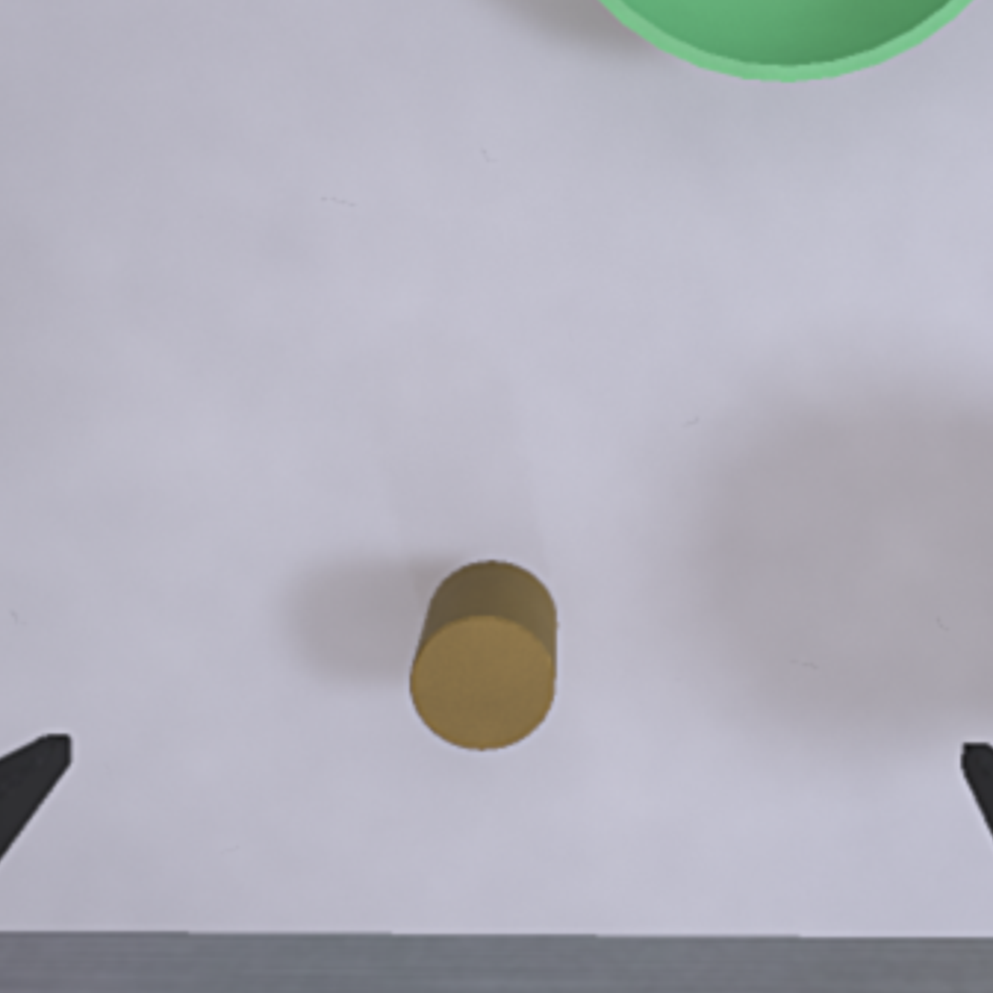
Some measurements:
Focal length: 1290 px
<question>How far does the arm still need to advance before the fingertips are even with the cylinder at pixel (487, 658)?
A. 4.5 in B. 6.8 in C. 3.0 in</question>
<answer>A</answer>
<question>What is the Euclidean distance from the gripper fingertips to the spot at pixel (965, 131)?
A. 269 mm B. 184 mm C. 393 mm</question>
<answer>B</answer>
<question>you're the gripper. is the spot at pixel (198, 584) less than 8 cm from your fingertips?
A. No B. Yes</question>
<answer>A</answer>
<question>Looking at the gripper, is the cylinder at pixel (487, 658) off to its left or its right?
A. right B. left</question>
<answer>B</answer>
